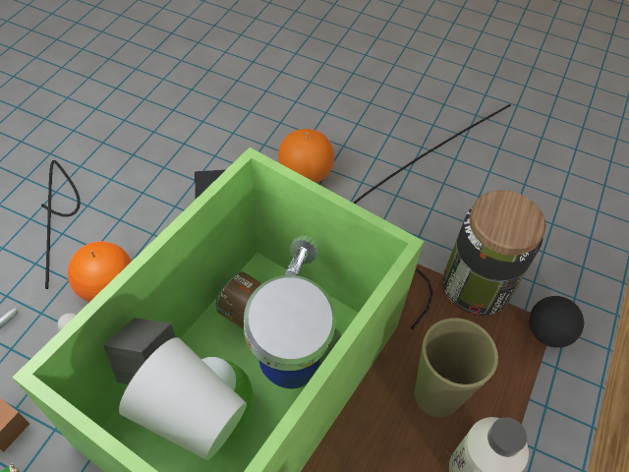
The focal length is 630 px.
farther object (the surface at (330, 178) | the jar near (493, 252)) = surface at (330, 178)
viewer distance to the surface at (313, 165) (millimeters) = 782
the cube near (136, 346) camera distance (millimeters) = 528
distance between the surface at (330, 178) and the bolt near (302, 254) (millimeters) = 235
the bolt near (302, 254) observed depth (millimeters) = 626
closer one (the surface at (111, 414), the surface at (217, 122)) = surface at (111, 414)
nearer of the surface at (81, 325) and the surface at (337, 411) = surface at (81, 325)
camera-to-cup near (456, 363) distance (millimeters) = 649
